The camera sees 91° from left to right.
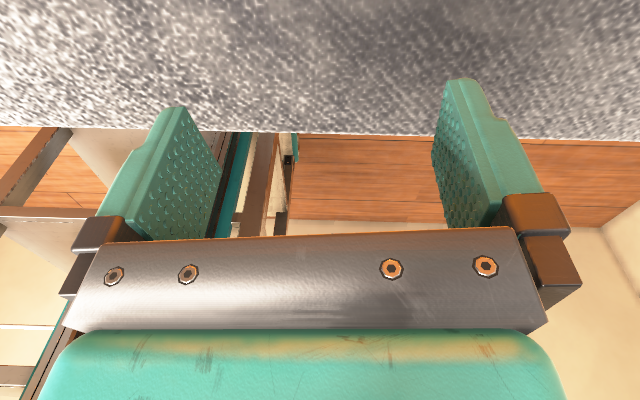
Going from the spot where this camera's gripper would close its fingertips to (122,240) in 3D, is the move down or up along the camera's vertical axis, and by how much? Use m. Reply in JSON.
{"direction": "down", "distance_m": 0.039}

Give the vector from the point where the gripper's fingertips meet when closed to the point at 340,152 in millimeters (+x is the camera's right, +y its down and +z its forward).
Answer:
(88, -174, 1207)

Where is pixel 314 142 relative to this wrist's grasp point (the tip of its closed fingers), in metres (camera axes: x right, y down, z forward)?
(-0.021, -0.208, 1.164)

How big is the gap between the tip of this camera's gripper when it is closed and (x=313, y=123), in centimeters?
15.2

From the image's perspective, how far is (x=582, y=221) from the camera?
1.717 m

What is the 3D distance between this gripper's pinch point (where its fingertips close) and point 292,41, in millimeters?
121

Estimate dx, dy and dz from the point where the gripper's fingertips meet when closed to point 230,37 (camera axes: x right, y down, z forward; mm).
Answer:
(-60, -84, 87)

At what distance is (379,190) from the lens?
5.057 feet

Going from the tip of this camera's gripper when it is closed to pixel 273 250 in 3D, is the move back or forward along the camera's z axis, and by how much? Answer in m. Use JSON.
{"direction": "back", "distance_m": 0.059}

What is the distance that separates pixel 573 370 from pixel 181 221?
5.991ft

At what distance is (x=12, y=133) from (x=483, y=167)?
1.805 meters

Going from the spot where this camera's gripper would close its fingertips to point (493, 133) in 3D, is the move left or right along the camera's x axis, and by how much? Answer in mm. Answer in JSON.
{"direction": "right", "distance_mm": 50}

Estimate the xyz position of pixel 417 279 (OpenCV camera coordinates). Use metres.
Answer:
(0.019, 0.015, 0.061)

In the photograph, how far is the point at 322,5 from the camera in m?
0.198

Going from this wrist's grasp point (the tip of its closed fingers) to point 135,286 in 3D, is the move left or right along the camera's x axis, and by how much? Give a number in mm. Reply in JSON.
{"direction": "left", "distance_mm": 39}

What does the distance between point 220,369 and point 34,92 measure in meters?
0.317

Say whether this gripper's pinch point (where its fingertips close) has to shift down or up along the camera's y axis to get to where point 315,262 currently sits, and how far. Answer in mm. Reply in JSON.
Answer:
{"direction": "down", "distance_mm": 41}

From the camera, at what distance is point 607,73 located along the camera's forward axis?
229 mm

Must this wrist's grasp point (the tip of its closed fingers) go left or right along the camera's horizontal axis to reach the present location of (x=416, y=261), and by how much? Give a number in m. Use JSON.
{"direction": "right", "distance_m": 0.021}

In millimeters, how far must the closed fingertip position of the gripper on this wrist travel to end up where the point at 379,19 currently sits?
123
